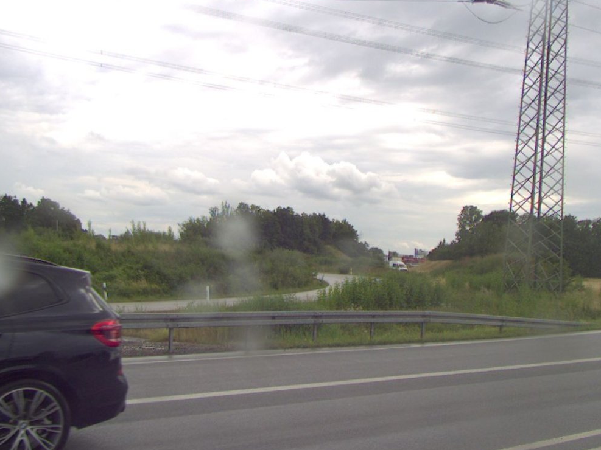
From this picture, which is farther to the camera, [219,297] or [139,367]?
[219,297]

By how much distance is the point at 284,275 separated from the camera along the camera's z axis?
54.8 metres

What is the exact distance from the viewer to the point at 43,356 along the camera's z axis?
4528mm

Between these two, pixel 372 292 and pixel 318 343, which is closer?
pixel 318 343

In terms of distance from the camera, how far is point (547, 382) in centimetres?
925

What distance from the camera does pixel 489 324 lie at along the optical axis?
21.5m

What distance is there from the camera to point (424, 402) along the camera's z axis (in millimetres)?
7411

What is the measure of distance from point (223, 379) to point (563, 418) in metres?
3.98

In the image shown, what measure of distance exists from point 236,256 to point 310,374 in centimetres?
4640

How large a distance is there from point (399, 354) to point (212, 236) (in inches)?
2100

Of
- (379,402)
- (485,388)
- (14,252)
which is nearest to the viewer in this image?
(379,402)

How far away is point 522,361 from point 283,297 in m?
8.28

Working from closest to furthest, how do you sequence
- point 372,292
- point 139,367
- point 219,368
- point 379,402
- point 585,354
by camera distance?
point 139,367, point 219,368, point 379,402, point 585,354, point 372,292

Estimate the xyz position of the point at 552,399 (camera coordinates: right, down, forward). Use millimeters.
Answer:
(3286, 2209, 7871)

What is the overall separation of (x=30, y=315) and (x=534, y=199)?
4837 cm

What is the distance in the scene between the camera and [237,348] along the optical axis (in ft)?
17.8

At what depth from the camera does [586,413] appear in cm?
718

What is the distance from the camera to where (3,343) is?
14.1 feet

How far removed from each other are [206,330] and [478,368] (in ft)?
21.8

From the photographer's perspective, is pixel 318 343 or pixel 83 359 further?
pixel 318 343

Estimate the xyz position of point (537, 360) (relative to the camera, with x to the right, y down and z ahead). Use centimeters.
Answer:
(465, 258, 1190)

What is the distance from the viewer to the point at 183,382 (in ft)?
17.7

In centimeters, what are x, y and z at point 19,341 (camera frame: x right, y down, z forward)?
(-212, 84, 435)
